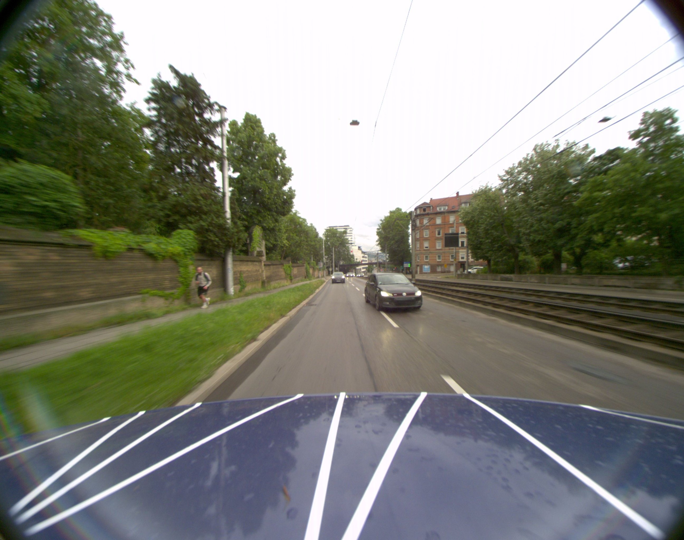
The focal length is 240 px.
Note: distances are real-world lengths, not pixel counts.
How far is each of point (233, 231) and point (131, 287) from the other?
505 centimetres

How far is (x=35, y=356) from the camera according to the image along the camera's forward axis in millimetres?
4732

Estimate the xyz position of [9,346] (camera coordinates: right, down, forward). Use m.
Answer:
(-6.66, 1.48, 4.80)

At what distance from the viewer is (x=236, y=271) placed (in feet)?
48.7

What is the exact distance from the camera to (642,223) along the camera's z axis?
16.8m

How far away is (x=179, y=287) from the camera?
9.94 m

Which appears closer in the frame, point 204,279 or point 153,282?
point 153,282

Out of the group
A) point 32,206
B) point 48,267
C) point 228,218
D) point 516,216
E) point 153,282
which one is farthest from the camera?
point 516,216

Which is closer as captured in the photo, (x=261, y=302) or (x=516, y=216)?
(x=261, y=302)

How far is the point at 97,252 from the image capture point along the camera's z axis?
6.65 m

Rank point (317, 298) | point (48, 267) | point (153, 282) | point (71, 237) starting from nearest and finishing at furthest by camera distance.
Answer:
1. point (48, 267)
2. point (71, 237)
3. point (153, 282)
4. point (317, 298)

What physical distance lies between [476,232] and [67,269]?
41.3 m

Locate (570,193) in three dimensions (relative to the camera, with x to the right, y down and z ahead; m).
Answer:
(21.64, -7.49, 22.87)

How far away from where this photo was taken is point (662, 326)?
5.38 metres

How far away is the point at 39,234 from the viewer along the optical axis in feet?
18.4

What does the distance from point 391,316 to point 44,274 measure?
921 centimetres

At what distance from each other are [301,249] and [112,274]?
43.1m

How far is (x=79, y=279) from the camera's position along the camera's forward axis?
6333 mm

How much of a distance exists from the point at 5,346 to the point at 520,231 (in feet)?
126

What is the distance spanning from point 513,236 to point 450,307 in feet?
90.9

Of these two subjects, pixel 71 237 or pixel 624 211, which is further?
pixel 624 211

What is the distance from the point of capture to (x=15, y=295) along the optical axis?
5.11 m

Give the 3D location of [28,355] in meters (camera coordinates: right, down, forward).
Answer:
(-6.30, 1.65, 4.81)
